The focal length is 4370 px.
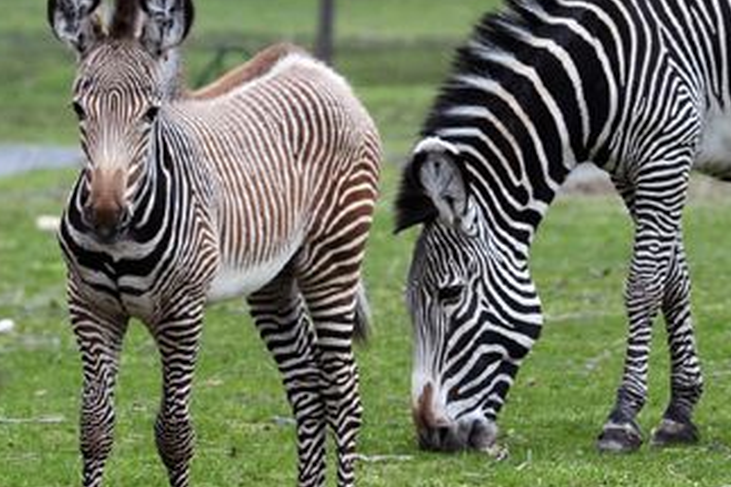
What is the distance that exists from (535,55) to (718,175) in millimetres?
1537

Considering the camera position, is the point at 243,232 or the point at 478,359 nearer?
the point at 243,232

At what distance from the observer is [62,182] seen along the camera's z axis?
46.3 metres

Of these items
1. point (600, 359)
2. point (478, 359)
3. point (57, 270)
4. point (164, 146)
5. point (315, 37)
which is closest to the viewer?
point (164, 146)

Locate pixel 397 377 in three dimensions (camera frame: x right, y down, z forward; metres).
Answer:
(0.18, 0.75, 24.69)

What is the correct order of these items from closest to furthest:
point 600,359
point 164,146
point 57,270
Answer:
1. point 164,146
2. point 600,359
3. point 57,270

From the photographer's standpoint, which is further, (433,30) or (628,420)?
(433,30)

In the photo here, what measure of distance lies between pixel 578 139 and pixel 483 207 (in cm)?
55

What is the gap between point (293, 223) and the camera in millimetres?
15453

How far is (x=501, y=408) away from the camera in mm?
20933

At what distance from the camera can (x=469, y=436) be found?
64.4 feet

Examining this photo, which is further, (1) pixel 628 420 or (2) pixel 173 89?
(1) pixel 628 420

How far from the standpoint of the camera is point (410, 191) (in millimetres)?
19030

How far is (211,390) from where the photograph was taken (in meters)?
24.0

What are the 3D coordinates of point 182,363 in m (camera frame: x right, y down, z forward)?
(-0.60, 0.39, 14.27)

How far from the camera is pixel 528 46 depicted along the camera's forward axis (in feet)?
64.2

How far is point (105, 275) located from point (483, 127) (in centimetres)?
552

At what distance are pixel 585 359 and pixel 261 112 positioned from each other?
9717 millimetres

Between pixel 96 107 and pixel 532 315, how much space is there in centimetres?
626

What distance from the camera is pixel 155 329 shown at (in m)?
14.4

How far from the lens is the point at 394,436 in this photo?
68.7 ft

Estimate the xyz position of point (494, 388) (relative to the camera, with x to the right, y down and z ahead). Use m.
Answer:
(0.58, 0.65, 19.54)

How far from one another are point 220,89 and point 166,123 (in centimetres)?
181
